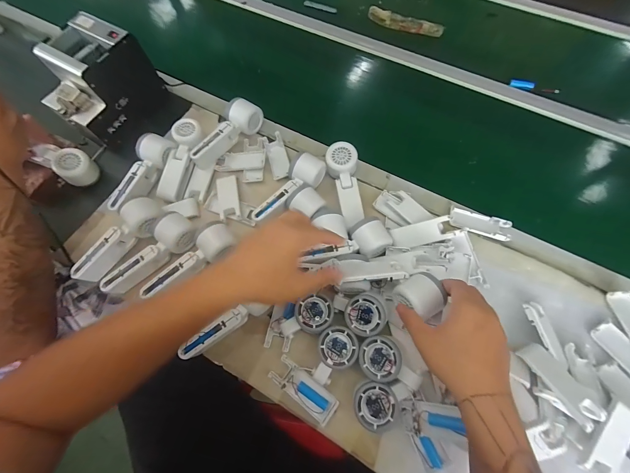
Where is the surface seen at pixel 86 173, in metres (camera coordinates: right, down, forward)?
(-0.438, -0.120, 0.524)

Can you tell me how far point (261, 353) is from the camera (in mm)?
432

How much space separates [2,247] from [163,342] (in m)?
0.30

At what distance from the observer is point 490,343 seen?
296mm

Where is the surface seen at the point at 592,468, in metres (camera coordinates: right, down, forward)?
(0.357, 0.299, 0.351)

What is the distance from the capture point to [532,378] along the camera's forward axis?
387mm

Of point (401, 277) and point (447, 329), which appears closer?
point (447, 329)

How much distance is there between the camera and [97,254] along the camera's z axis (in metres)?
0.45

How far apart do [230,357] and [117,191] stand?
0.36 metres

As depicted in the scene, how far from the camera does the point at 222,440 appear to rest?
47.8 cm

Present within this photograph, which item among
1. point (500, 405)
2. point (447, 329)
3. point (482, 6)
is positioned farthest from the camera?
point (482, 6)

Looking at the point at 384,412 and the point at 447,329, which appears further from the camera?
the point at 384,412

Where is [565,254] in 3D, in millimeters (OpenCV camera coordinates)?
(422, 30, 459)

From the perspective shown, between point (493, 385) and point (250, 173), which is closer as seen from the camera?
point (493, 385)

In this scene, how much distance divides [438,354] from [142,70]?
0.71m

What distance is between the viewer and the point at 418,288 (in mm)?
373

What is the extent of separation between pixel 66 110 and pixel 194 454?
0.66 meters

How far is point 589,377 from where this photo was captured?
0.39 m

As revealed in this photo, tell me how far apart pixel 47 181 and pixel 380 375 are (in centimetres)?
68.1

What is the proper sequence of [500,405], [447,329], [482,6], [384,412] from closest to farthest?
[500,405] < [447,329] < [384,412] < [482,6]

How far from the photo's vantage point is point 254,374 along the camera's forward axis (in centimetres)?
42.2

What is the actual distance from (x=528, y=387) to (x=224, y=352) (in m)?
0.44

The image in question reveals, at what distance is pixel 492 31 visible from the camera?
0.79m
